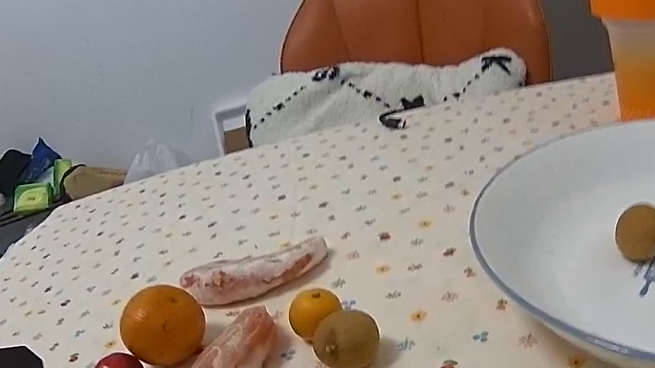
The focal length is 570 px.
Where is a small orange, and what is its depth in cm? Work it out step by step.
Location: (163, 324)
Edges: (119, 325), (205, 325)
Span in the image = 205 - 119 = 86 px
True span: about 4.2 cm
Depth = focal length * true span / span in the image = 570 * 4.2 / 86 = 27.8 cm
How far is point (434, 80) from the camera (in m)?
0.829
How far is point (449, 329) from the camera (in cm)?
24.6
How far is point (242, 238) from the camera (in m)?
0.386
